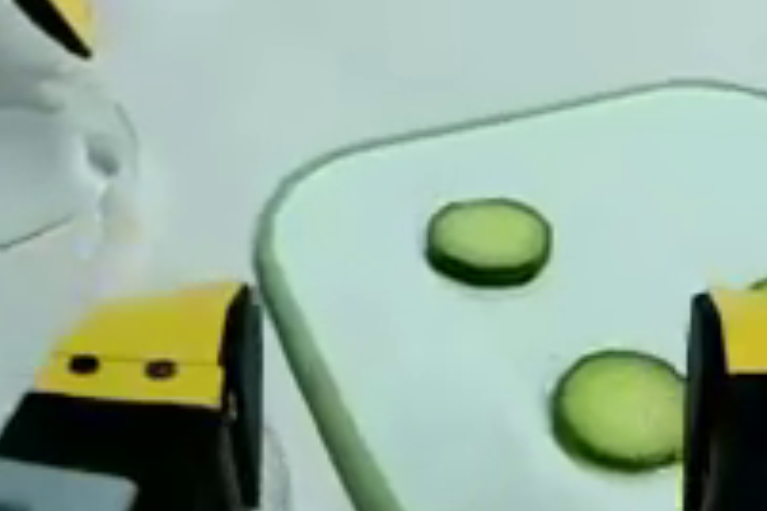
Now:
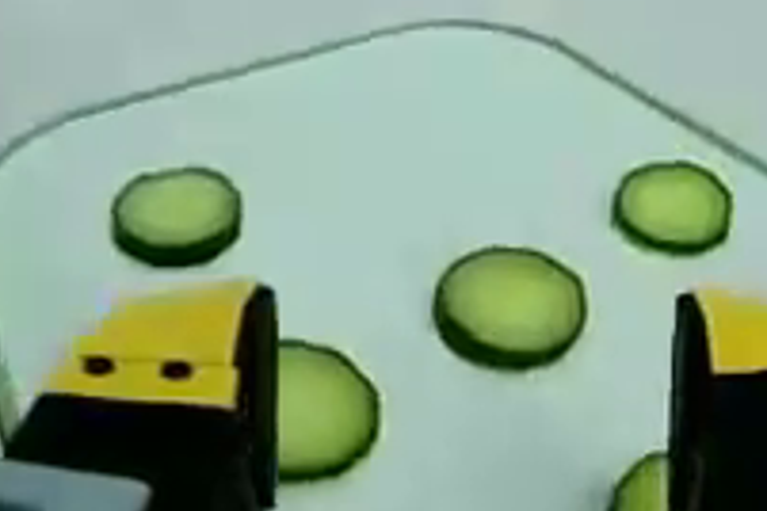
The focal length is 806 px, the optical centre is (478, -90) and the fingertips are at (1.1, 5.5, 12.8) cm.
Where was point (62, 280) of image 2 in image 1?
[378, 303]
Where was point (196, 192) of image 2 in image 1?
[508, 220]
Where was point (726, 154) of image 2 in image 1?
out of view
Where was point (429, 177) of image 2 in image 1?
[703, 214]
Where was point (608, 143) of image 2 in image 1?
out of view
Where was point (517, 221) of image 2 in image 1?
out of view
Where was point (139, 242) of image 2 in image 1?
[456, 262]
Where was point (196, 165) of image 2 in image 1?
[503, 197]
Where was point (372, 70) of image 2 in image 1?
[639, 121]
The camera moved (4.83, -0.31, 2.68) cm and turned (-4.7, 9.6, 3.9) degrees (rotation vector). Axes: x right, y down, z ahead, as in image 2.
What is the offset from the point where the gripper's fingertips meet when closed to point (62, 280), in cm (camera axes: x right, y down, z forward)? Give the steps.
Match in image 1: (378, 303)
Lens distortion: too large to triangulate
Depth by eye ≈ 15.4 cm
Right of the camera ≈ -9.6 cm
Down from the camera ≈ 8.6 cm
From the fingertips = (right, down, depth) − fingertips = (-9.6, 8.6, 15.4) − (1.1, 5.5, 12.8) = (-10.7, 3.1, 2.6) cm
Between the fingers? no
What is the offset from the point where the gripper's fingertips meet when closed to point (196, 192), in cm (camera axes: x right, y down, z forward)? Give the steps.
Match in image 1: (508, 220)
Lens distortion: too large to triangulate
Depth by eye ≈ 18.3 cm
Right of the camera ≈ -7.0 cm
Down from the camera ≈ 7.0 cm
From the fingertips = (right, down, depth) − fingertips = (-7.0, 7.0, 18.3) − (1.1, 5.5, 12.8) = (-8.1, 1.5, 5.5) cm
Between the fingers? no
